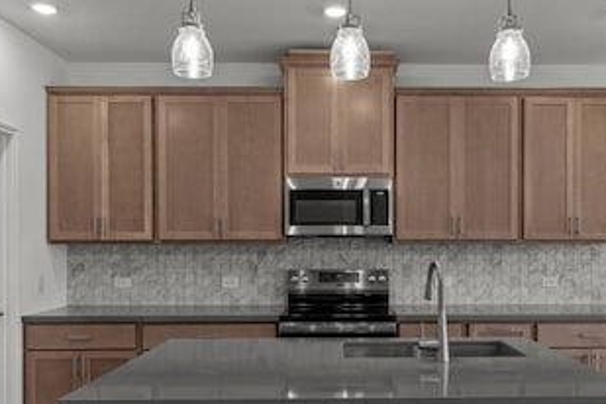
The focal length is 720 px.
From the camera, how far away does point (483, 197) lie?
15.5 feet

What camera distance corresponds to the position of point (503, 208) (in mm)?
4700

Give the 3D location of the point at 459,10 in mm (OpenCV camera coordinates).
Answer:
(876, -1056, 3985)

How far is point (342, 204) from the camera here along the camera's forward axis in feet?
15.4

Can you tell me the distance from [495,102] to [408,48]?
679 millimetres

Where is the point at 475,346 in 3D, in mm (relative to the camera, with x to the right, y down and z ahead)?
(705, 588, 2845)

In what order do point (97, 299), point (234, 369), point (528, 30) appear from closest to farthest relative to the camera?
point (234, 369) → point (528, 30) → point (97, 299)

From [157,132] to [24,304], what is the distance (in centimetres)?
137

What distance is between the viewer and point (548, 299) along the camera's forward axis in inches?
197

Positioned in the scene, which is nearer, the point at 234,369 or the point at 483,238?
the point at 234,369

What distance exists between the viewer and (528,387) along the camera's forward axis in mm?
2016

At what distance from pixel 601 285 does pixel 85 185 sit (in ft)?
11.9

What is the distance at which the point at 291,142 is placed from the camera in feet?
15.4

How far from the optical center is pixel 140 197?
481 centimetres

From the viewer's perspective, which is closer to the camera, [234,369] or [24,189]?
[234,369]

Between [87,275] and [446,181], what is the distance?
102 inches

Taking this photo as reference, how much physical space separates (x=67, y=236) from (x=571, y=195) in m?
3.34

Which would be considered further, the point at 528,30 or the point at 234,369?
the point at 528,30

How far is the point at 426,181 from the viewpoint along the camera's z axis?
474 centimetres

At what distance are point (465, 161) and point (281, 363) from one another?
8.84ft

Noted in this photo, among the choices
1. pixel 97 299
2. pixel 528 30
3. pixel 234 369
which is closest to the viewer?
pixel 234 369

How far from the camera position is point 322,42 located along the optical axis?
464cm

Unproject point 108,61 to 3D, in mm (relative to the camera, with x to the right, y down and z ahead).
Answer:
(-1376, -994, 5305)
